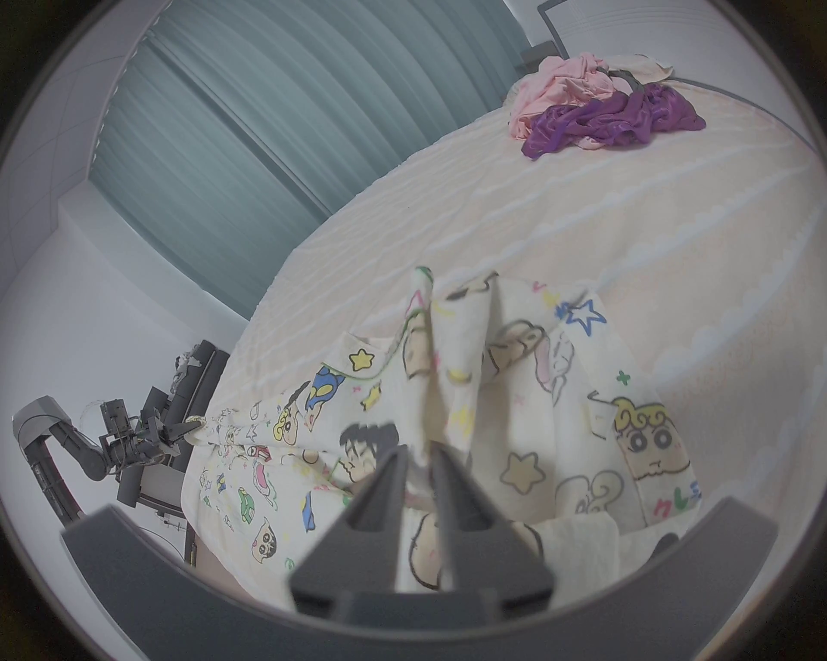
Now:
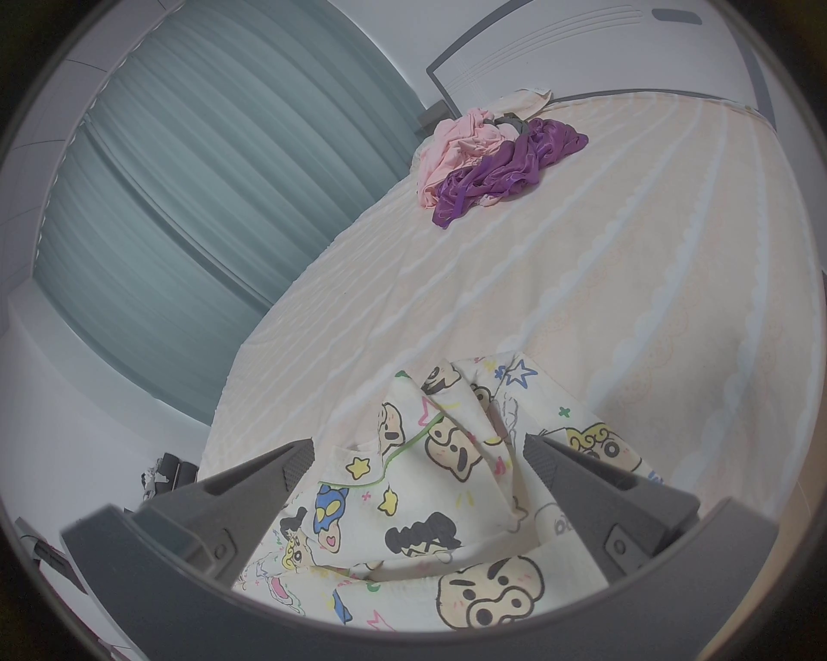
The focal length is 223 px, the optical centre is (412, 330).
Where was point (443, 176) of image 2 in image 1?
[542, 108]
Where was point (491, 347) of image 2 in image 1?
[560, 285]
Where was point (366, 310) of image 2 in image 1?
[428, 225]
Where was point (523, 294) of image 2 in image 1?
[610, 241]
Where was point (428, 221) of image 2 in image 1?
[516, 151]
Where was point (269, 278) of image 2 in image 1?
[333, 188]
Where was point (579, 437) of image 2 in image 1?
[632, 412]
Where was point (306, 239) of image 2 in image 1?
[378, 154]
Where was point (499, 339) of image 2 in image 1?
[572, 278]
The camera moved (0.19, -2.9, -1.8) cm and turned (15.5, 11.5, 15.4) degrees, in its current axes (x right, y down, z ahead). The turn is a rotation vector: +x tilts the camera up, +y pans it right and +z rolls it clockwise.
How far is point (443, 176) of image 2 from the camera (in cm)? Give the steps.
Same point in image 1: (542, 108)
Lens distortion: too large to triangulate
Depth by eye ≈ 43.3 cm
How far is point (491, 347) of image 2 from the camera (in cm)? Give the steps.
Same point in image 1: (560, 285)
Lens distortion: too large to triangulate
Depth by eye ≈ 18.3 cm
